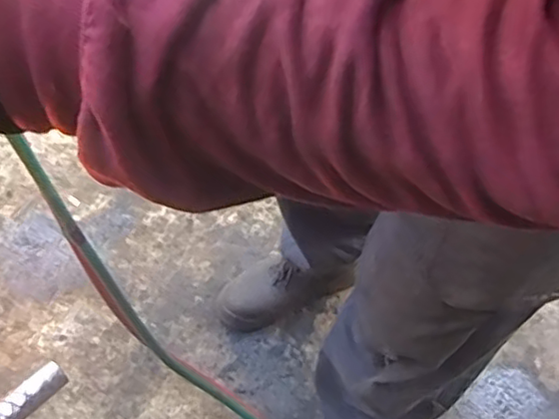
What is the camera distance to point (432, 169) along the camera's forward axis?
0.695 feet

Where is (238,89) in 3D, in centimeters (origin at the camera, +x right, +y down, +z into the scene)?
(-1.4, -4.0, 21.6)

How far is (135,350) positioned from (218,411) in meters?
0.192

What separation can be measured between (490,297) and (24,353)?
904 mm

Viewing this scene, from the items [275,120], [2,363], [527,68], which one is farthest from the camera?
[2,363]

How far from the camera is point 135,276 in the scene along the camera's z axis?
1238mm

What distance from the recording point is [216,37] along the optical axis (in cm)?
21.4

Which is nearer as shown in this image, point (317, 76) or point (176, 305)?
point (317, 76)

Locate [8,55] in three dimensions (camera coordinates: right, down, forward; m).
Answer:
(-0.093, -0.053, 0.218)

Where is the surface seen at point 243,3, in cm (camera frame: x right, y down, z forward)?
(-1.2, -6.9, 21.7)

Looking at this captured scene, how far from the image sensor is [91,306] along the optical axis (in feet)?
3.906

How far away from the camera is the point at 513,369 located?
3.846ft

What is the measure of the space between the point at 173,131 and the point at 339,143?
0.196 feet

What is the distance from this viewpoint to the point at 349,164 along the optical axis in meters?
0.219

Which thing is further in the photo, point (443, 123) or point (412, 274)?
point (412, 274)

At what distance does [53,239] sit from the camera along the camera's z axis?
1270 millimetres

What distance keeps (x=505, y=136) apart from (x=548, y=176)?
0.019 meters

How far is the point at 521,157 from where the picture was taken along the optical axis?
201 mm

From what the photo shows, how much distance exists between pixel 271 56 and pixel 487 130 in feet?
0.242

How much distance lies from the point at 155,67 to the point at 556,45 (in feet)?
0.406

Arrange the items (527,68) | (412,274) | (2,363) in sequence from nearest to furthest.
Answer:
1. (527,68)
2. (412,274)
3. (2,363)

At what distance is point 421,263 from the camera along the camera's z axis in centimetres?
54.8
